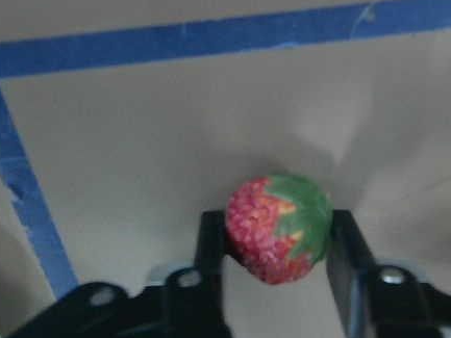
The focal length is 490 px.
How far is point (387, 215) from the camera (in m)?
0.165
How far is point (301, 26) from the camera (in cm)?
12.2
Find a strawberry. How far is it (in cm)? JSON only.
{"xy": [279, 213], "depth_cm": 13.4}
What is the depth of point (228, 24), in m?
0.120
